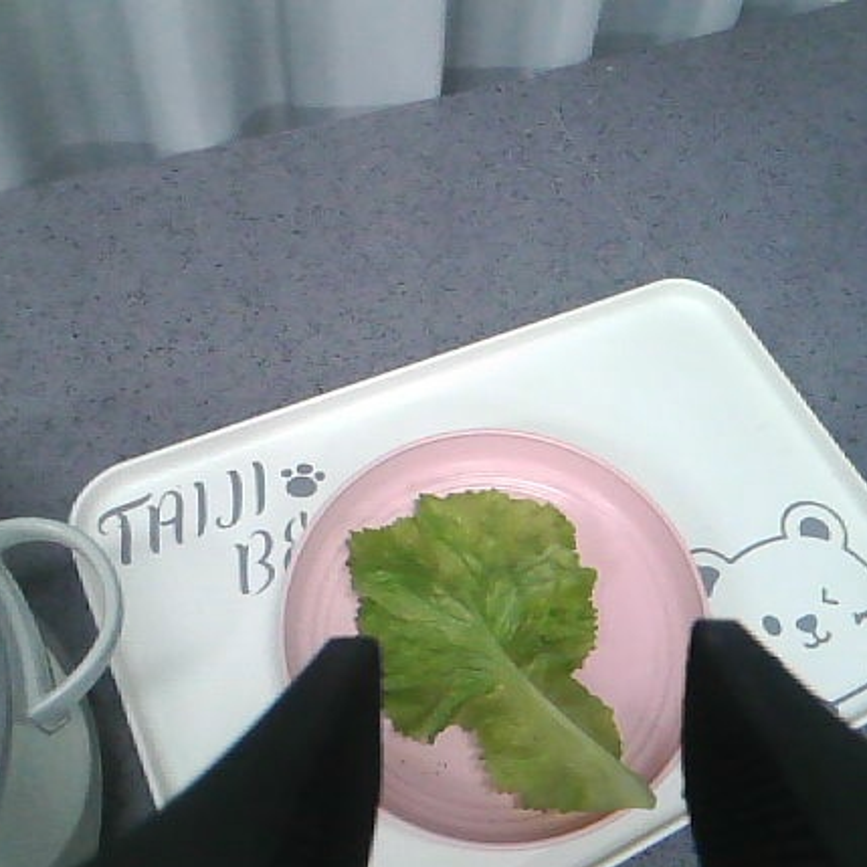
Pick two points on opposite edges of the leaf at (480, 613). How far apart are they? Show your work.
Physical span ≈ 15.0 cm
Edges: (450, 496), (531, 807)
Apparent span = √((531 − 450)² + (807 − 496)²) = 321 px
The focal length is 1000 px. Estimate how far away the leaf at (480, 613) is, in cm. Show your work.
Distance = focal length × physical span / apparent span = 1000 × 15.0 / 321 = 46.7 cm
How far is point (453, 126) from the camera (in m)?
0.660
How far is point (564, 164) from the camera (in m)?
0.655
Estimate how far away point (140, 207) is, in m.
0.588
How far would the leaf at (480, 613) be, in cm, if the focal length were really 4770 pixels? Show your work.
Distance = focal length × physical span / apparent span = 4770 × 15.0 / 321 = 222.9 cm
